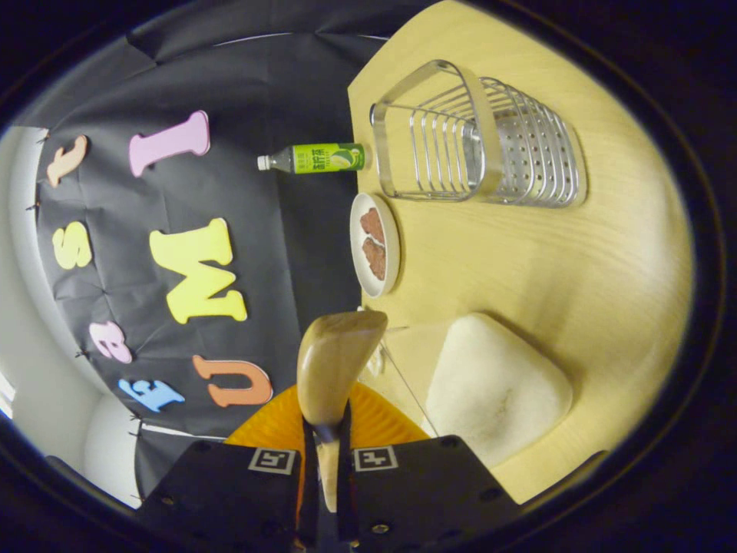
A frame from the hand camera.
The surface at (193, 269) has a depth from the camera of 59.4 centimetres.
Along the camera's viewing axis, the surface at (368, 214) is 47.4 centimetres out.
In camera coordinates, the surface at (193, 365) has a depth of 67.0 centimetres.
Of the surface at (163, 346) and the surface at (329, 365), the camera is closer to the surface at (329, 365).
The camera sees the surface at (260, 306) at a depth of 67.8 centimetres.
